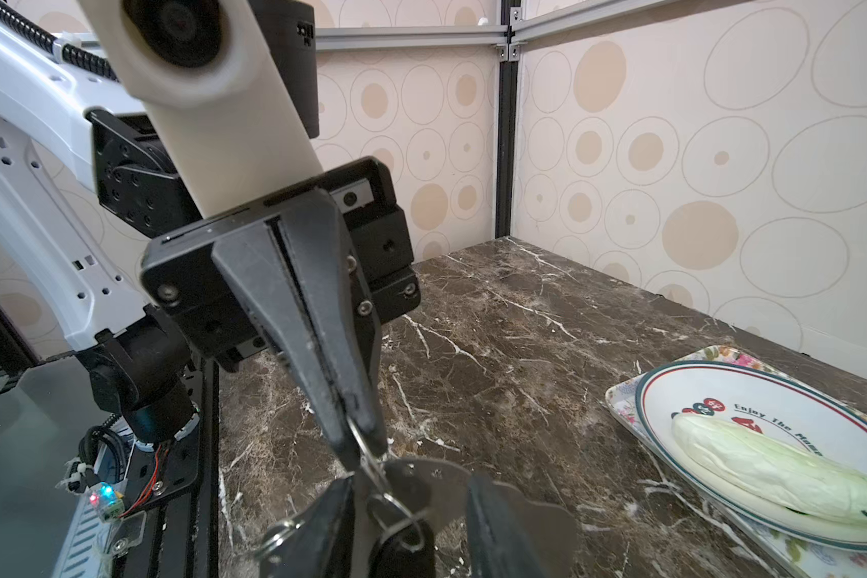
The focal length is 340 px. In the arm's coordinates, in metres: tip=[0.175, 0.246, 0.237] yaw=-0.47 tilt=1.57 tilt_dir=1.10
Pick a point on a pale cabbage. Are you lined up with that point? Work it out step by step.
Pale cabbage: at (778, 472)
Where the gripper would land if lowered straight down: (410, 494)
Error right in the image ≈ 0.281 m
Error up in the image ≈ 0.125 m
Image right, in the arm's axes = (cos(yaw), sin(yaw)) = (cos(-0.47), sin(-0.47)) = (0.892, -0.453)
Image up, in the arm's axes = (-sin(yaw), cos(yaw)) = (0.453, 0.892)
Move = error right * image right + error up * image up = 0.281 * (0.892, -0.453) + 0.125 * (0.453, 0.892) = (0.307, -0.016) m
Goal = tip + move = (0.175, 0.246) + (0.307, -0.016) = (0.482, 0.230) m
Length of the move = sqrt(0.307^2 + (-0.016)^2) = 0.307 m
Lined up (within 0.02 m)? 0.307 >= 0.02, so no
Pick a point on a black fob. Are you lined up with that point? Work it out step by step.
Black fob: at (399, 563)
Where the gripper would land if lowered straight down: (410, 494)
Error right in the image ≈ -0.004 m
Error up in the image ≈ -0.012 m
Image right, in the arm's axes = (cos(yaw), sin(yaw)) = (cos(-0.47), sin(-0.47)) = (0.892, -0.453)
Image up, in the arm's axes = (-sin(yaw), cos(yaw)) = (0.453, 0.892)
Move = error right * image right + error up * image up = -0.004 * (0.892, -0.453) + (-0.012) * (0.453, 0.892) = (-0.009, -0.009) m
Goal = tip + move = (0.175, 0.246) + (-0.009, -0.009) = (0.166, 0.237) m
Length of the move = sqrt((-0.009)^2 + (-0.009)^2) = 0.013 m
Lined up (within 0.02 m)? 0.013 < 0.02, so yes
